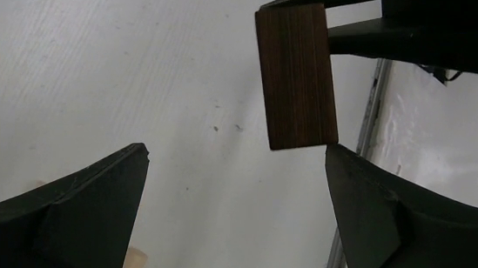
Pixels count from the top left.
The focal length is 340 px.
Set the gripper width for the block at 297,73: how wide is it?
Something like 2.9 cm.
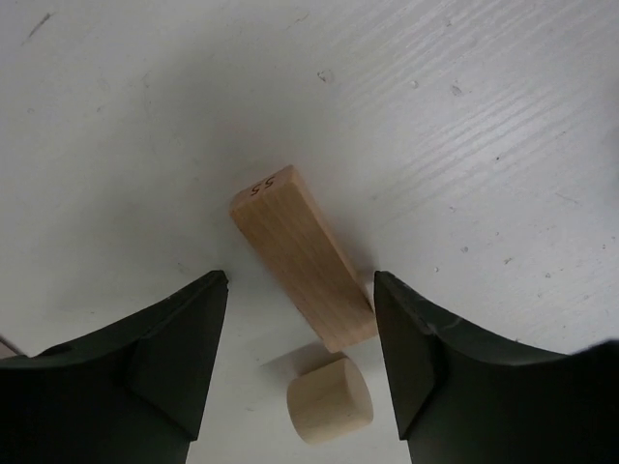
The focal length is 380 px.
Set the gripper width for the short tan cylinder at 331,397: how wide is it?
Something like 3.7 cm.
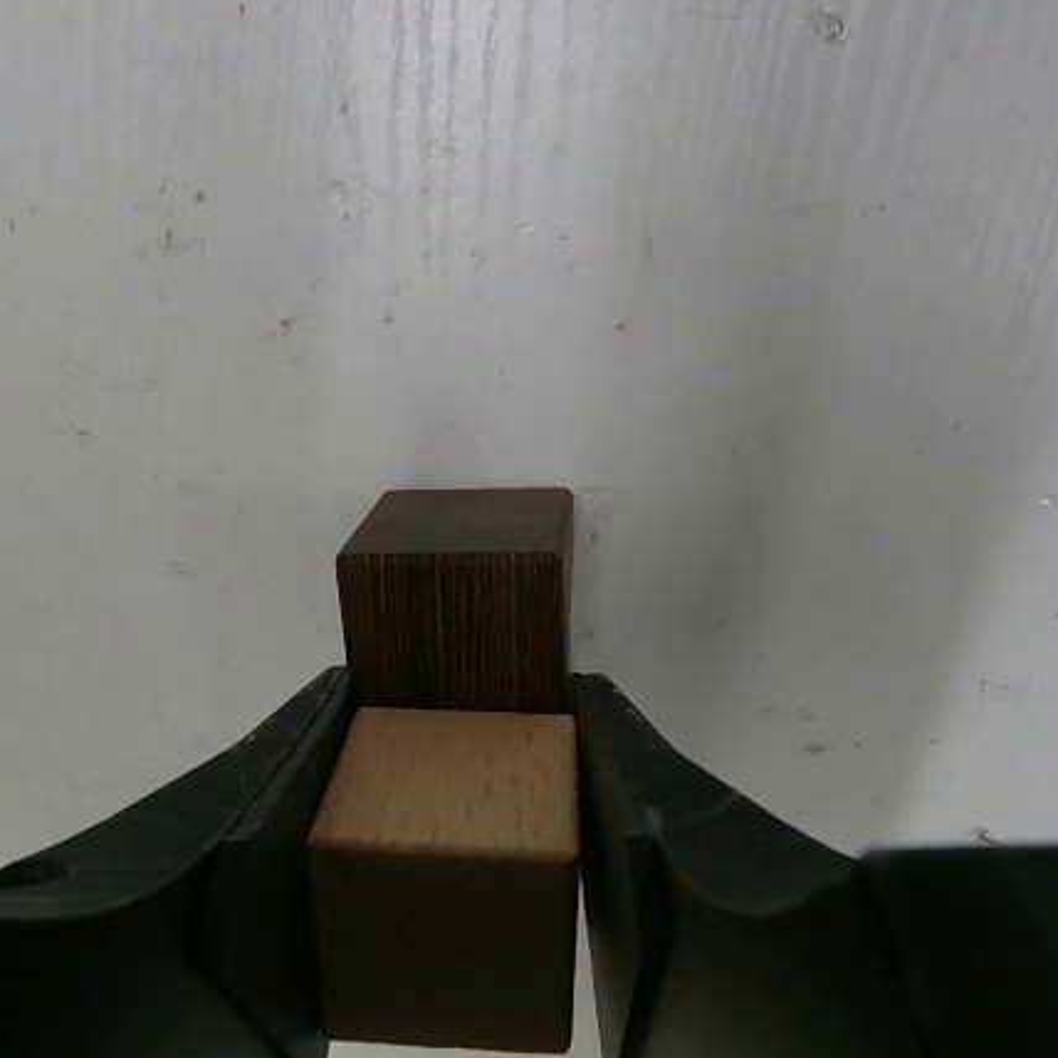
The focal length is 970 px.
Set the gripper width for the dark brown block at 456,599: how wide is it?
Something like 2.9 cm.
